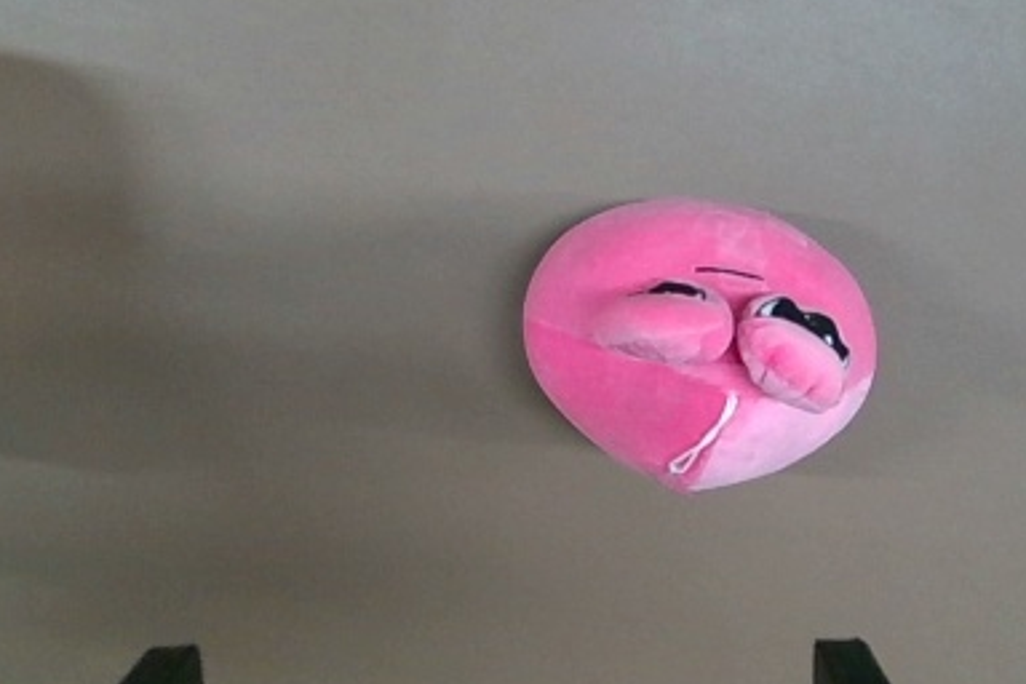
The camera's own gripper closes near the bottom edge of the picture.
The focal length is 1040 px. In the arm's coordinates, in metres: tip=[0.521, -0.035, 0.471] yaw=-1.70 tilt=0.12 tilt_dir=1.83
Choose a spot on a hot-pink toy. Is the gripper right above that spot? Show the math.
Hot-pink toy: at (698, 335)
Where the gripper would land: (623, 310)
Offset right in the image ~ 0.032 m
Offset up in the image ~ -0.009 m
Image right, in the arm's axes = (cos(yaw), sin(yaw)) = (cos(-1.70), sin(-1.70)) = (-0.129, -0.992)
Image up, in the arm's axes = (-sin(yaw), cos(yaw)) = (0.992, -0.129)
Move = offset right * image right + offset up * image up = 0.032 * (-0.129, -0.992) + (-0.009) * (0.992, -0.129) = (-0.013, -0.031) m
Target = tip + move = (0.521, -0.035) + (-0.013, -0.031) = (0.508, -0.066) m
Distance to move = sqrt((-0.013)**2 + (-0.031)**2) = 0.034 m
Lined up (within 0.02 m)? 0.034 >= 0.02, so no
